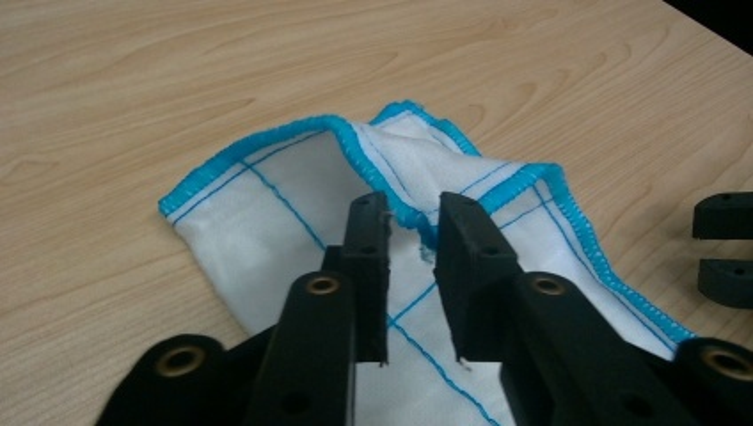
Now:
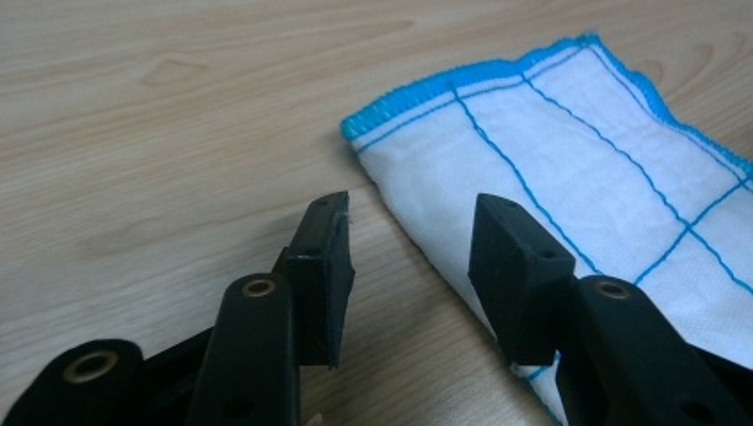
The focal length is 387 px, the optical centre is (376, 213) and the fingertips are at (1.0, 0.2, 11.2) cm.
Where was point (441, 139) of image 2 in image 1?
[238, 205]
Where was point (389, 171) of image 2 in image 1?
[196, 239]
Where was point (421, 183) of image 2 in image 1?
[223, 245]
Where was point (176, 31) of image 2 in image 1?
[36, 134]
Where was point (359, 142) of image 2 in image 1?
[171, 218]
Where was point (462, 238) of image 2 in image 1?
[255, 289]
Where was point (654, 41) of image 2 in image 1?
[480, 87]
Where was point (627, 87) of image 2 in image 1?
[433, 134]
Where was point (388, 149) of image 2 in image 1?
[192, 222]
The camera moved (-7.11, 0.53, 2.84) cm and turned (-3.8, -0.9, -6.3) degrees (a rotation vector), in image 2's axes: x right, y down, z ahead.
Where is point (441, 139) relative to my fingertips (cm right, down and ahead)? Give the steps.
In image 1: (238, 205)
Lens distortion: small
Without the rotation = (238, 205) rotated by (3.8, 0.9, 6.3) degrees = (247, 165)
Disparity in x = 247 - 441 = -194 px
Pixels from centre = 247 - 376 = -129 px
Depth = (focal length * move right - pixels from centre * move ahead) / disparity = (387 * (-7.11) - (-129) * 2.84) / (-194) = (-2751.57 - (-366.36)) / (-194) = -2385.21 / (-194) = 12.3 cm
Right of the camera = (x - centre x) * depth / focal length = (441 - 376) * 12.3 / 387 = 2.1 cm
Down from the camera = (y - centre y) * depth / focal length = (139 - 213) * 12.3 / 387 = -2.4 cm
Offset = (right, down, depth) - fingertips = (2.1, -2.4, 12.3) - (1.0, 0.2, 11.2) = (1.1, -2.6, 1.1) cm
If I closed now, would that point be between the fingertips? no
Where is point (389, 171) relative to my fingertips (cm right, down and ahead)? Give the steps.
In image 1: (196, 239)
Lens distortion: small
Without the rotation = (196, 239) rotated by (3.8, 0.9, 6.3) degrees = (203, 194)
Disparity in x = 203 - 389 = -186 px
Pixels from centre = 203 - 376 = -173 px
Depth = (focal length * move right - pixels from centre * move ahead) / disparity = (387 * (-7.11) - (-173) * 2.84) / (-186) = (-2751.57 - (-491.32)) / (-186) = -2260.25 / (-186) = 12.2 cm
Right of the camera = (x - centre x) * depth / focal length = (389 - 376) * 12.2 / 387 = 0.4 cm
Down from the camera = (y - centre y) * depth / focal length = (171 - 213) * 12.2 / 387 = -1.3 cm
Offset = (right, down, depth) - fingertips = (0.4, -1.3, 12.2) - (1.0, 0.2, 11.2) = (-0.6, -1.5, 1.0) cm
If I closed now, would that point be between the fingertips? maybe
